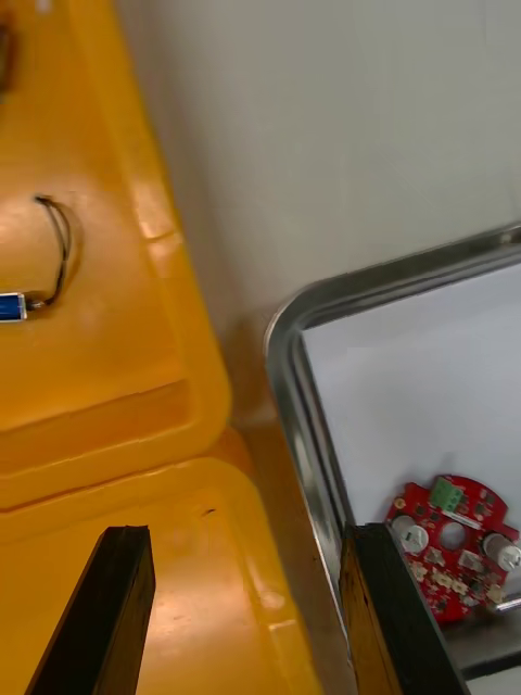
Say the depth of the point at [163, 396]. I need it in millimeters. 237 millimeters.
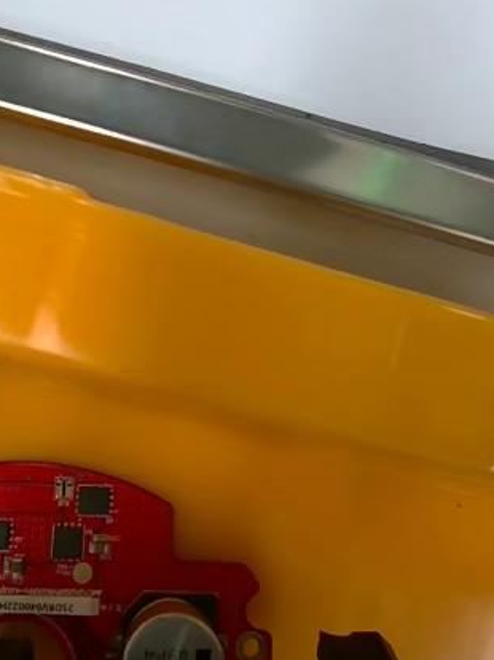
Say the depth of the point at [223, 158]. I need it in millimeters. 114 millimeters.
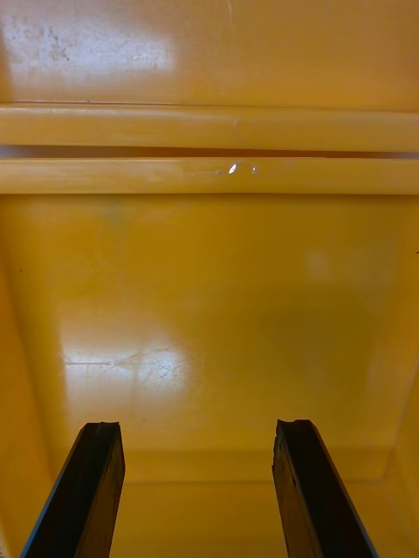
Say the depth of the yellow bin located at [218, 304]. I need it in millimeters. 237 millimeters.
